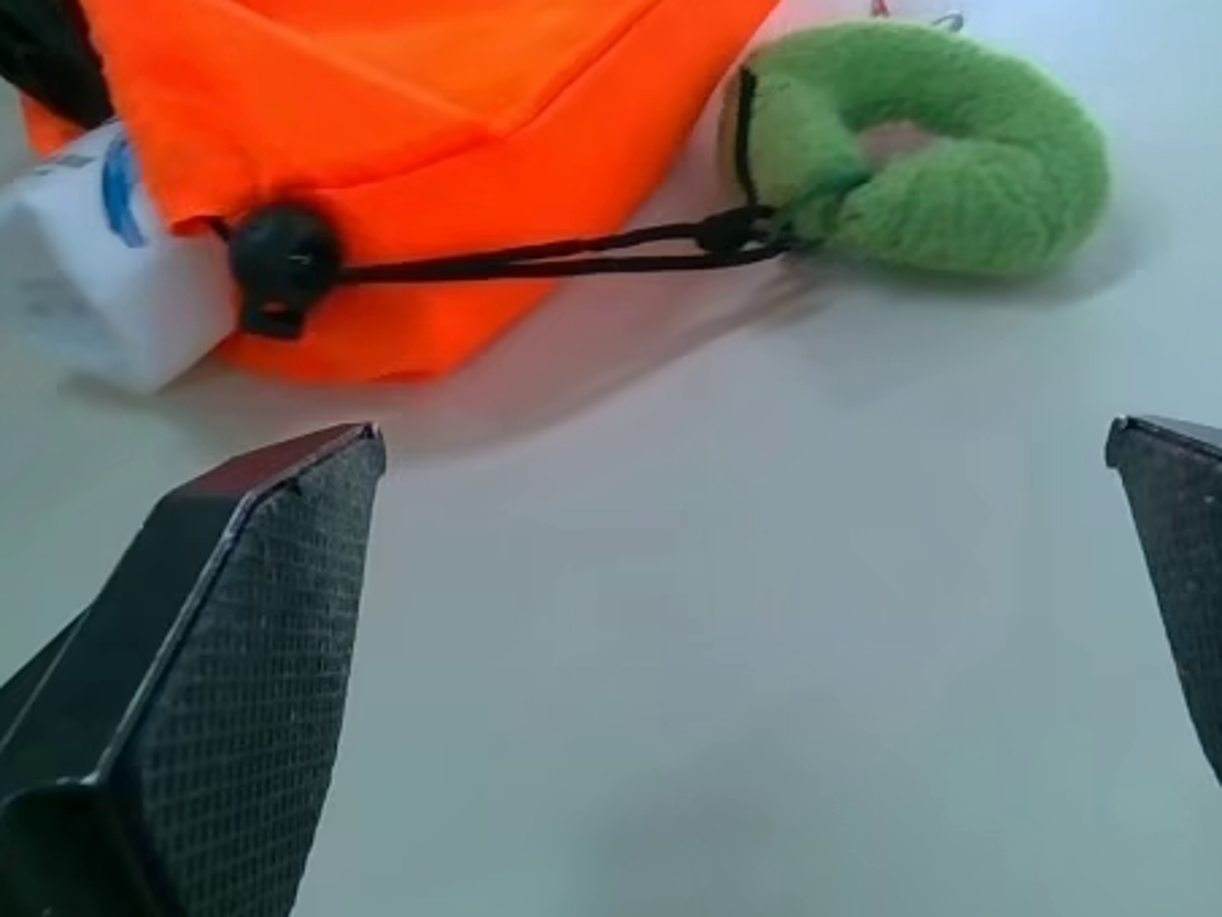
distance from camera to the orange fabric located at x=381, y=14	21.8 cm
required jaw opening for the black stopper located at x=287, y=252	1.6 cm
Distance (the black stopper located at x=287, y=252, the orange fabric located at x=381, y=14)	7.8 cm
